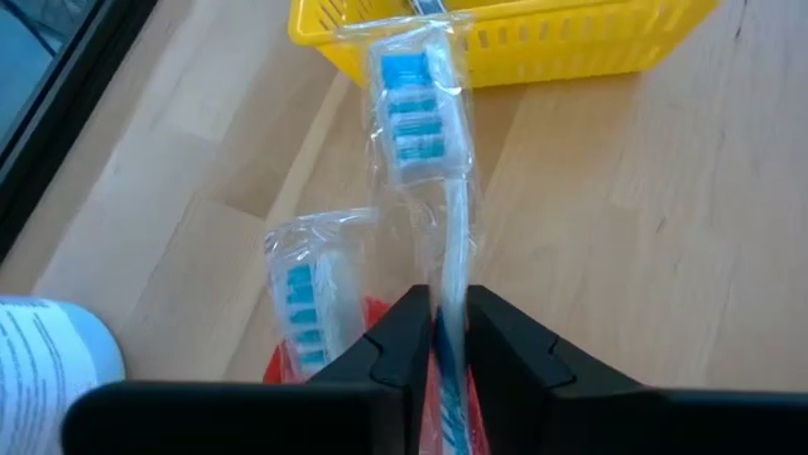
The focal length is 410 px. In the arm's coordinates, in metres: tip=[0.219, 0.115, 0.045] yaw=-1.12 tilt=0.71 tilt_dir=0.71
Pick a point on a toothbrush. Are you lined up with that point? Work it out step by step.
Toothbrush: at (419, 106)
Spot straight below the gripper: (445, 302)
Gap right in the image ≈ -0.003 m
Gap up in the image ≈ 0.051 m
Image right, in the arm's axes = (cos(yaw), sin(yaw)) = (cos(-1.12), sin(-1.12)) = (0.436, -0.900)
Image up, in the arm's axes = (-sin(yaw), cos(yaw)) = (0.900, 0.436)
Move = gap right * image right + gap up * image up = -0.003 * (0.436, -0.900) + 0.051 * (0.900, 0.436) = (0.045, 0.025) m
Goal = tip + move = (0.219, 0.115) + (0.045, 0.025) = (0.264, 0.140) m
Length of the move = sqrt(0.045^2 + 0.025^2) = 0.051 m
Lined up (within 0.02 m)? 0.051 >= 0.02, so no
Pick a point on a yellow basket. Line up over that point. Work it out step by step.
Yellow basket: at (539, 39)
Spot straight below the gripper: (445, 302)
Gap right in the image ≈ 0.035 m
Gap up in the image ≈ 0.092 m
Image right, in the arm's axes = (cos(yaw), sin(yaw)) = (cos(-1.12), sin(-1.12)) = (0.436, -0.900)
Image up, in the arm's axes = (-sin(yaw), cos(yaw)) = (0.900, 0.436)
Move = gap right * image right + gap up * image up = 0.035 * (0.436, -0.900) + 0.092 * (0.900, 0.436) = (0.098, 0.009) m
Goal = tip + move = (0.219, 0.115) + (0.098, 0.009) = (0.317, 0.124) m
Length of the move = sqrt(0.098^2 + 0.009^2) = 0.098 m
Lined up already (within 0.02 m)? 0.098 >= 0.02, so no
